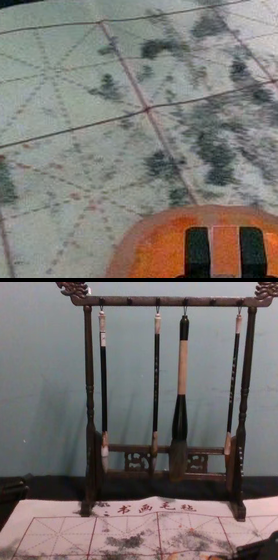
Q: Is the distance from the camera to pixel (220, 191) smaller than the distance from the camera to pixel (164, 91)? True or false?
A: True.
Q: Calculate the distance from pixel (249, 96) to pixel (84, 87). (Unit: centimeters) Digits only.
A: 11.3
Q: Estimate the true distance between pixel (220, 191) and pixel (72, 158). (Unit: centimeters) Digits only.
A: 8.7
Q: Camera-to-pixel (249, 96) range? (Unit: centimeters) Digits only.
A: 33.4
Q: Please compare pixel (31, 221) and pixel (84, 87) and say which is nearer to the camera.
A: pixel (31, 221)
